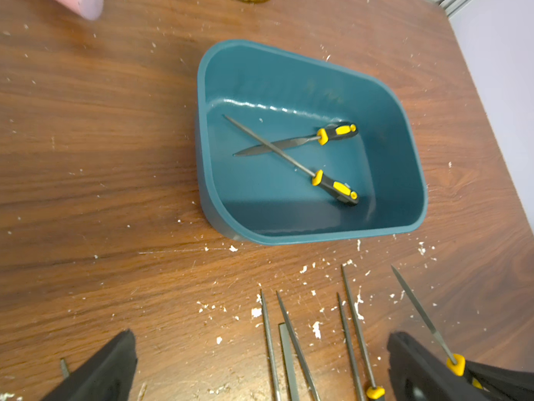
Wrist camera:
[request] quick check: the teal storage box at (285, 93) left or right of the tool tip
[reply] right
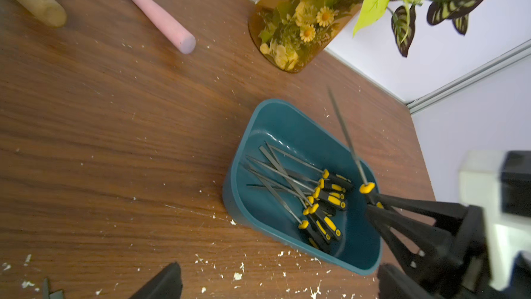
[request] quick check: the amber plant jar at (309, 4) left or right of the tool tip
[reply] right
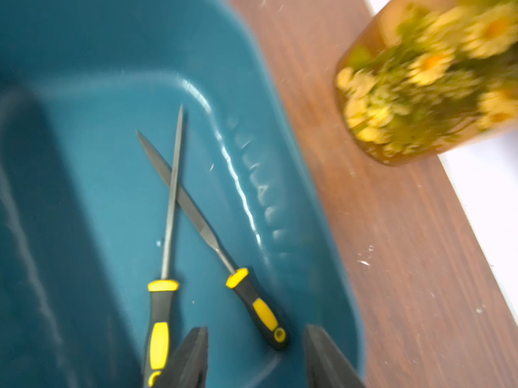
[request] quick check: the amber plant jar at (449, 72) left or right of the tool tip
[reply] right
